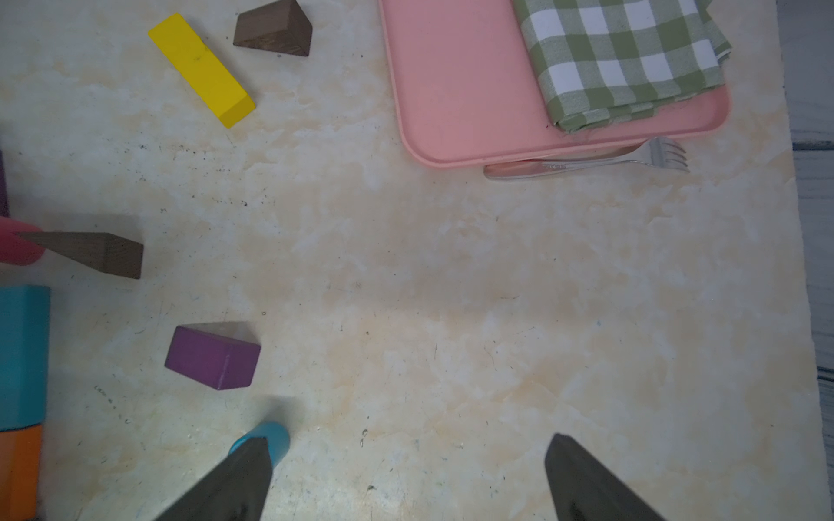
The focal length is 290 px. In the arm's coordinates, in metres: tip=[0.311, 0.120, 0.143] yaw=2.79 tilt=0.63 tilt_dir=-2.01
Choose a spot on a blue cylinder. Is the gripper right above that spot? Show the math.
Blue cylinder: at (267, 427)
Spot straight below the gripper: (401, 376)
Offset right in the image ≈ -0.093 m
Offset up in the image ≈ -0.030 m
Image right, in the arm's axes = (cos(yaw), sin(yaw)) = (cos(2.79), sin(2.79)) = (-0.939, 0.344)
Image up, in the arm's axes = (-sin(yaw), cos(yaw)) = (-0.344, -0.939)
Move = offset right × image right + offset up × image up = -0.093 × (-0.939, 0.344) + (-0.030) × (-0.344, -0.939) = (0.098, -0.004) m
Goal = tip + move = (0.311, 0.120) + (0.098, -0.004) = (0.409, 0.116) m
Distance to move = √(0.098² + (-0.004)²) = 0.098 m
Lined up (within 0.02 m)? 0.098 ≥ 0.02, so no
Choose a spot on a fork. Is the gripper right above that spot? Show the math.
Fork: at (661, 153)
Spot straight below the gripper: (401, 376)
Offset right in the image ≈ 0.224 m
Offset up in the image ≈ 0.178 m
Image right, in the arm's axes = (cos(yaw), sin(yaw)) = (cos(2.79), sin(2.79)) = (-0.939, 0.344)
Image up, in the arm's axes = (-sin(yaw), cos(yaw)) = (-0.344, -0.939)
Move = offset right × image right + offset up × image up = 0.224 × (-0.939, 0.344) + 0.178 × (-0.344, -0.939) = (-0.272, -0.090) m
Goal = tip + move = (0.311, 0.120) + (-0.272, -0.090) = (0.039, 0.030) m
Distance to move = √((-0.272)² + (-0.090)²) = 0.287 m
Lined up (within 0.02 m)? 0.287 ≥ 0.02, so no
